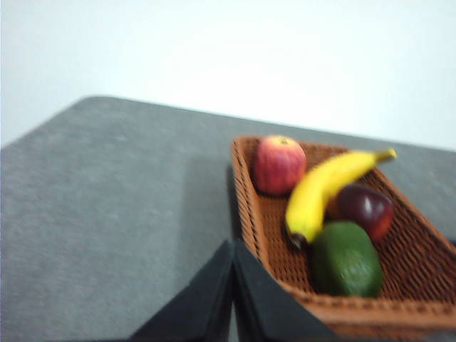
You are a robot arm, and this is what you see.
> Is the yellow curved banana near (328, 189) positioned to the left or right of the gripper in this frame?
right
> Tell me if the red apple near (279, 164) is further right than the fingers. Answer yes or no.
Yes.
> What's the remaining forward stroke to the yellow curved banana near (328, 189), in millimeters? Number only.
252
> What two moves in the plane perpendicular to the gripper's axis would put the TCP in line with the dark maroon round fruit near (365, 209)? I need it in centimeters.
13.6 right, 8.3 down
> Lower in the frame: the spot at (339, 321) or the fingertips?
The spot at (339, 321).
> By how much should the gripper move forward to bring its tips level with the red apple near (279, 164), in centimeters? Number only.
27.0
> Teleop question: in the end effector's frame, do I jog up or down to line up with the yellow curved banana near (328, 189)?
down
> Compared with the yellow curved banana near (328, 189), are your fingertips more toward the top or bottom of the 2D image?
Bottom.
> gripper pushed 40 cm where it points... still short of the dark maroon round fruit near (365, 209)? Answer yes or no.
No.
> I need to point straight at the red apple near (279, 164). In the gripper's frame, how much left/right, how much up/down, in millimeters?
56 right, 60 down
